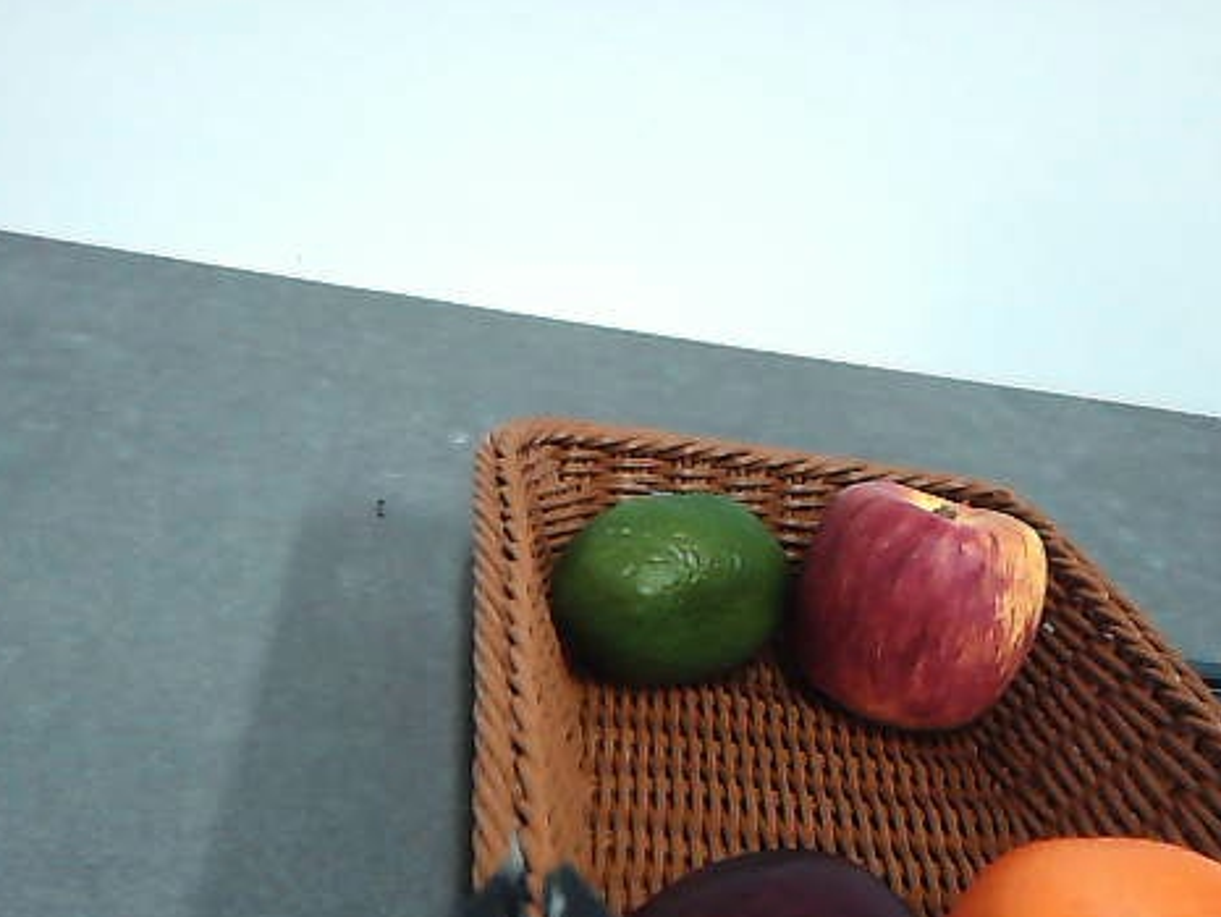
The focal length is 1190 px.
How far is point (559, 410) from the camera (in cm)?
60.0
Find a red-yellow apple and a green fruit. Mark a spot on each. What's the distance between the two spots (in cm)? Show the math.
Red-yellow apple: at (920, 593), depth ~ 33.6 cm
Green fruit: at (672, 582), depth ~ 33.9 cm
Difference across the image ~ 7.0 cm
Depth difference = 33.9 - 33.6 = 0.3 cm
Distance = sqrt(difference across the image**2 + depth difference**2) = sqrt(7.0**2 + 0.3**2) = 7.0 cm
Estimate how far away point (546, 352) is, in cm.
67.7
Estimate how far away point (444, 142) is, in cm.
67.1
